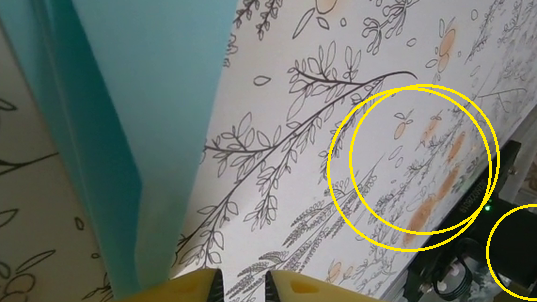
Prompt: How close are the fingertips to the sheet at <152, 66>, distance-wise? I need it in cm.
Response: 5.9 cm.

